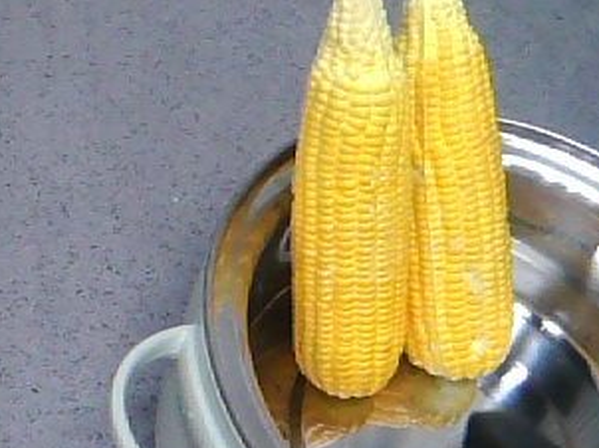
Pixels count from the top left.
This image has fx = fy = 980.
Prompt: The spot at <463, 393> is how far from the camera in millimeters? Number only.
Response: 465

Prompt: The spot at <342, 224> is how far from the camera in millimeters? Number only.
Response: 376

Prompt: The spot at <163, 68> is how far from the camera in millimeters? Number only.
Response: 622

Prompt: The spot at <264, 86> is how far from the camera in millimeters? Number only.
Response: 633

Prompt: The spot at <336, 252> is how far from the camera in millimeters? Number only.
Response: 384

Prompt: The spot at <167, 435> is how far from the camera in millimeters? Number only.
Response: 371

